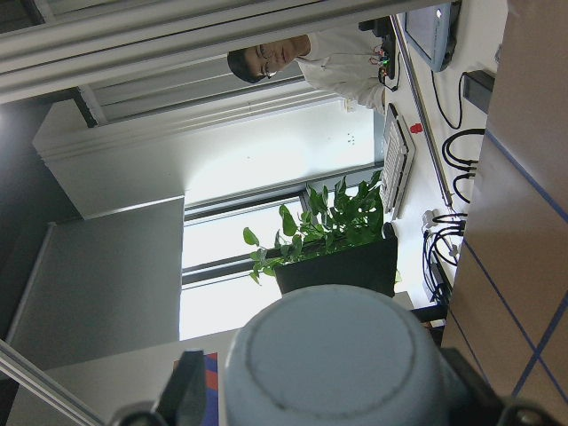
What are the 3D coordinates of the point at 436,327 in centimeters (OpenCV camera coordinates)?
(43.3, 32.8, 118.8)

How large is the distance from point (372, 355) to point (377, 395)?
0.46 inches

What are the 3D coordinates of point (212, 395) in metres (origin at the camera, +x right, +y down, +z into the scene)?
(-0.024, 0.061, 0.137)

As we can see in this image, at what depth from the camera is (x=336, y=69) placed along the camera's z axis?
157.4cm

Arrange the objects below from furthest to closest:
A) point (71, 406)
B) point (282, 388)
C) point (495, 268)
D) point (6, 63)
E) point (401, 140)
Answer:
point (401, 140)
point (71, 406)
point (495, 268)
point (6, 63)
point (282, 388)

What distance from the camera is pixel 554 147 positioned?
1.536ft

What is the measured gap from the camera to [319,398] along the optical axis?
10.4cm

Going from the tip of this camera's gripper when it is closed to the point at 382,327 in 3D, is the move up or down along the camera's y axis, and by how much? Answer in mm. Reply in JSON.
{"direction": "up", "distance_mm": 25}

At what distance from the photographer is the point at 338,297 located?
13.0 centimetres

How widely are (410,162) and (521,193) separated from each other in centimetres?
65.4

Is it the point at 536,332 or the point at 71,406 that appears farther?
the point at 71,406

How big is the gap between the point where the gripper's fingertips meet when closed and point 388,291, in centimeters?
106.8

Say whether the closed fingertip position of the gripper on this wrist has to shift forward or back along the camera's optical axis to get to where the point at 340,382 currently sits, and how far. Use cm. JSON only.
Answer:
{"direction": "back", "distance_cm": 5.3}

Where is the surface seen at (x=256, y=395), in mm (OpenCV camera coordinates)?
(-7, 47, 106)

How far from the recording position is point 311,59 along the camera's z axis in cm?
155.8

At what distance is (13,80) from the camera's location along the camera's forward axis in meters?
0.433

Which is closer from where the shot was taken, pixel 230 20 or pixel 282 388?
pixel 282 388

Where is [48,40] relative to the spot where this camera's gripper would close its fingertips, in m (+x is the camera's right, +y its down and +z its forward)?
(-0.252, -0.233, 0.256)

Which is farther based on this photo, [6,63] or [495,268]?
[495,268]

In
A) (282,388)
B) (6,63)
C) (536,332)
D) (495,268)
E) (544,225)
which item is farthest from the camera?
(495,268)

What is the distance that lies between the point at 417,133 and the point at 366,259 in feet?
1.196

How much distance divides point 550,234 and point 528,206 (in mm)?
50

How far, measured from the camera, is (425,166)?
1.100 metres

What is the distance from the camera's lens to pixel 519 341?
0.652m

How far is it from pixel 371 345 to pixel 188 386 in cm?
5.4

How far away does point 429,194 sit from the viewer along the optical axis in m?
1.120

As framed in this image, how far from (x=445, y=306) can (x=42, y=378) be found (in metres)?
0.993
